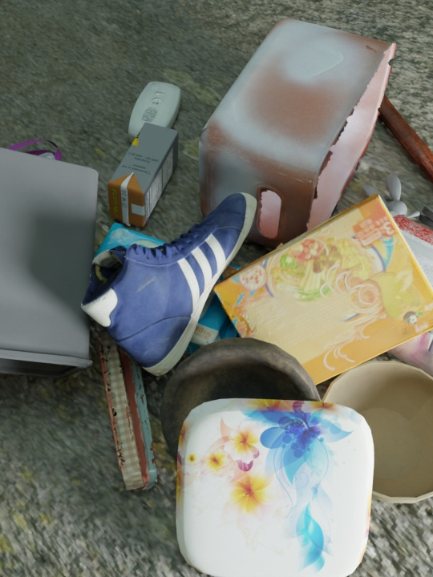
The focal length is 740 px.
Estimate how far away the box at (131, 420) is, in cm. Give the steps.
Endpoints: (107, 333), (135, 490)
Actual size ≈ 17.4 cm
Apparent size = sqrt((135 - 107)^2 + (490 - 333)^2) = 159 px
Depth = focal length * actual size / apparent size = 740 * 17.4 / 159 = 81.0 cm
